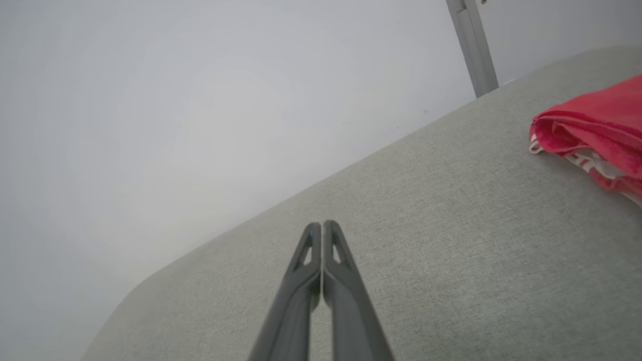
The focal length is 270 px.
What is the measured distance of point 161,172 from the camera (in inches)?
22.86

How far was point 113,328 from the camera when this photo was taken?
0.51m

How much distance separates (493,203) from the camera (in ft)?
0.75

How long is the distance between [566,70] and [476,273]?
314mm

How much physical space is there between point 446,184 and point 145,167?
0.59 m

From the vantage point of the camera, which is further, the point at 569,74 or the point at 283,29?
the point at 283,29

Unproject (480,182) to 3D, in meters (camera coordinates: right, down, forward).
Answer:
(0.151, 0.002, 0.254)

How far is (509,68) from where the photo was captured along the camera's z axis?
61.0cm

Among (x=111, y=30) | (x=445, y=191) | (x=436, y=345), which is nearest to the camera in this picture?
(x=436, y=345)

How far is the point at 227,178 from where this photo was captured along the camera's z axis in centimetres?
60.5

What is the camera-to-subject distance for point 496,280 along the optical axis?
18.3 centimetres

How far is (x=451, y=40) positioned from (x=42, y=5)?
736 millimetres

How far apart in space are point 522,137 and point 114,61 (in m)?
0.64

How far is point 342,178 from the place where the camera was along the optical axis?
0.41 m

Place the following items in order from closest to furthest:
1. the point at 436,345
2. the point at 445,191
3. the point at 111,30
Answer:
the point at 436,345, the point at 445,191, the point at 111,30

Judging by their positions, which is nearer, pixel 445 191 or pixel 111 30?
pixel 445 191

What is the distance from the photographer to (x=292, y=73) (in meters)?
0.53

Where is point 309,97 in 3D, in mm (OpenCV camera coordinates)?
(-24, -171, 553)

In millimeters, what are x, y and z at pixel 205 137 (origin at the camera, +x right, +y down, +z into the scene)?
(-247, -91, 564)

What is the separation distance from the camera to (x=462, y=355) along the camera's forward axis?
0.16 meters

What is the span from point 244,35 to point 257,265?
40.0 centimetres

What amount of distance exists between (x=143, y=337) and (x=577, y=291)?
0.52 m
